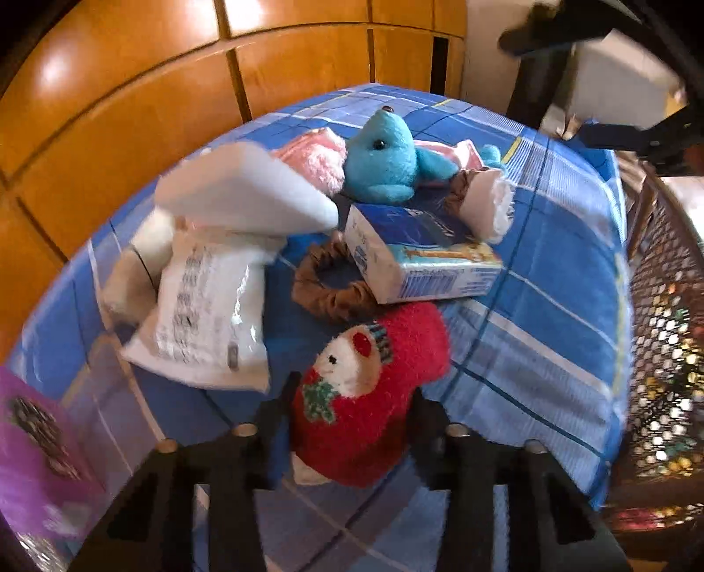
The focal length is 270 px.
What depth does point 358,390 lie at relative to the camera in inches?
3.52

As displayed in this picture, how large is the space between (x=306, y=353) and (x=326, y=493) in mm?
71

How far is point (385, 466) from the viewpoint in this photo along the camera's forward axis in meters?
0.090

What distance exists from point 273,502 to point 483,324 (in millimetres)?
140

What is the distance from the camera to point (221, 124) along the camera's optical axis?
33.0 centimetres

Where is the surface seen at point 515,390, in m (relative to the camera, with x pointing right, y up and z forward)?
(0.084, -0.043, 0.115)

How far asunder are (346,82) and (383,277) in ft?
1.985

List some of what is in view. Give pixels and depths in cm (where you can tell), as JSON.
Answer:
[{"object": "white plastic packet", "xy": [207, 317], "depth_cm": 12.4}, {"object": "blue plush bear", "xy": [387, 163], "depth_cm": 15.4}, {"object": "brown scrunchie", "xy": [324, 291], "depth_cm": 14.2}, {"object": "wicker chair", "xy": [660, 352]}, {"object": "white sponge", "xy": [247, 194], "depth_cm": 9.5}, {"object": "blue tissue pack", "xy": [423, 255], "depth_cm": 10.6}]

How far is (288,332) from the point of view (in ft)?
0.474

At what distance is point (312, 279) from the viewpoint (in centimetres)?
15.2

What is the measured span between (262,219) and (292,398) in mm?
84

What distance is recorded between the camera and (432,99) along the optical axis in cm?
36.6

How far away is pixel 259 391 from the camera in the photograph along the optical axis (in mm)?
128

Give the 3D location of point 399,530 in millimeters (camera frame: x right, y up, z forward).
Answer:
(22, -97, 87)

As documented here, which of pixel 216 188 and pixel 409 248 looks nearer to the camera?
pixel 216 188

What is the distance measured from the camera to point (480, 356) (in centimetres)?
12.7

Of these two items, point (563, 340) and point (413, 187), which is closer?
point (563, 340)

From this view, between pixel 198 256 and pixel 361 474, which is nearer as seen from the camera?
pixel 361 474
